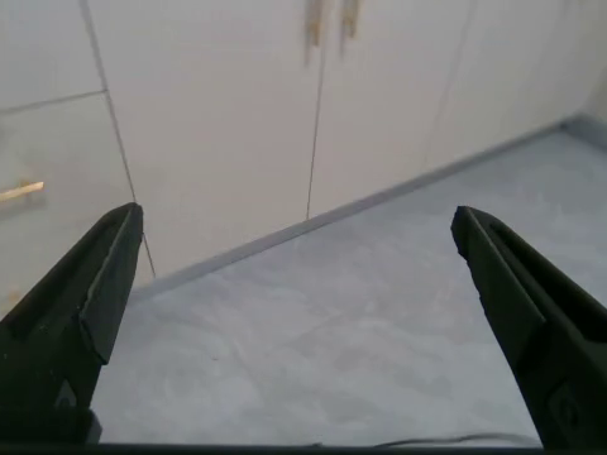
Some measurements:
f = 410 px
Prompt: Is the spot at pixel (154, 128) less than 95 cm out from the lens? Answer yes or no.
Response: Yes.

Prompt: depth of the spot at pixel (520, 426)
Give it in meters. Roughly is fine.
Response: 0.91 m.

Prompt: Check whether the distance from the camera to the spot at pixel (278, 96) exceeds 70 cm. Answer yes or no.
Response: Yes.

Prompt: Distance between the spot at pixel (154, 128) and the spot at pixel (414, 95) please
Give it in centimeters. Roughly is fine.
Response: 72 cm.

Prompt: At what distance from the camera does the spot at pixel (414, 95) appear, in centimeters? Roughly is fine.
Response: 114 cm.

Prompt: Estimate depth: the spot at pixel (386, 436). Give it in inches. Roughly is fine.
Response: 34 in.

